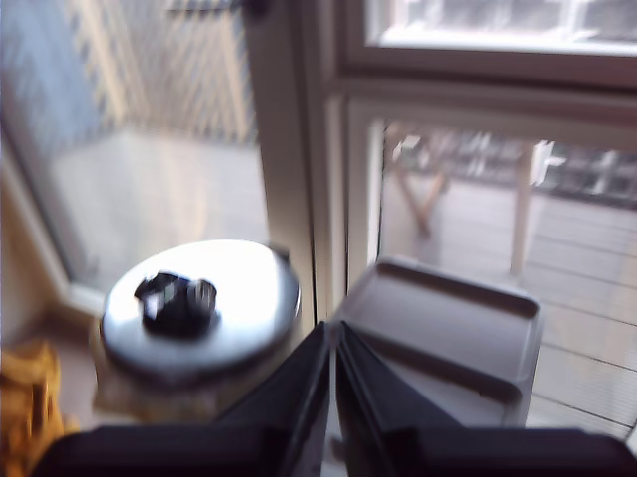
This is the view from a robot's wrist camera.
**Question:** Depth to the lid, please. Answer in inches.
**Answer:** It's about 28.3 inches away.

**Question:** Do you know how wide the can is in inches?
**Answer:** About 4.6 inches.

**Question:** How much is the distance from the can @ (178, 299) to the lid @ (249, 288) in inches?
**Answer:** Straight line: 4.7 inches.

